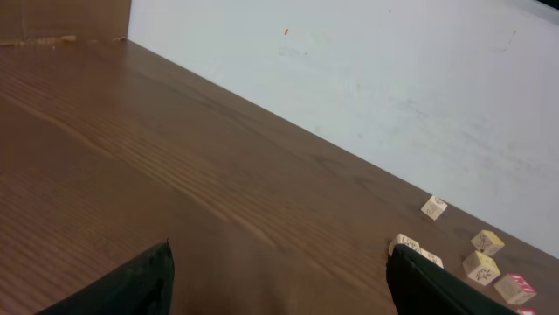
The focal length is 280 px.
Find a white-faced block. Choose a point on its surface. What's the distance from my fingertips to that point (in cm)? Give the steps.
Where the fingertips would meet: pixel (278, 258), depth ~ 9.5 cm
White-faced block: pixel (480, 266), depth ~ 40.5 cm
Forward = object depth - fingertip depth = 40.5 - 9.5 = 31.0 cm
Right of the fingertips ~ 28.9 cm
Down from the fingertips ~ 12.2 cm
Total distance = sqrt(forward**2 + right**2 + down**2) = sqrt(31.0**2 + 28.9**2 + 12.2**2) = 44.1 cm
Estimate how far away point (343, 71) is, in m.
0.56
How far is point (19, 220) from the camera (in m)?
0.24
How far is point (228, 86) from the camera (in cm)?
63.6
